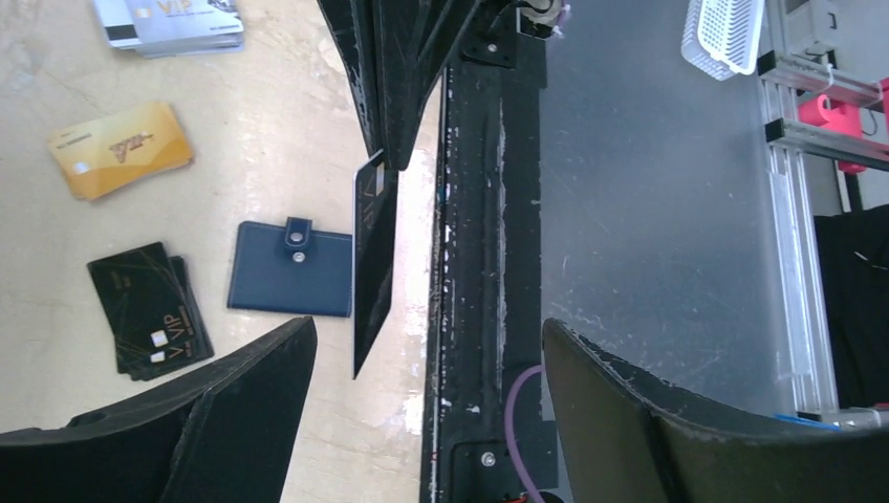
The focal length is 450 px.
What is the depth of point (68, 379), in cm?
33.9
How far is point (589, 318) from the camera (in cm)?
50.7
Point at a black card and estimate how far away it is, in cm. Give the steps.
Location: (134, 278)
Edge pixels: (128, 252), (158, 352)
Size in pixels = sqrt((158 - 128)^2 + (352 - 252)^2) = 104 px
True size: about 8.4 cm
Distance = focal length * true size / size in pixels = 450 * 8.4 / 104 = 36.3 cm
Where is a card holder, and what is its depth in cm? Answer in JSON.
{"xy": [291, 271], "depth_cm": 39.8}
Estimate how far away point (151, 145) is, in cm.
37.6
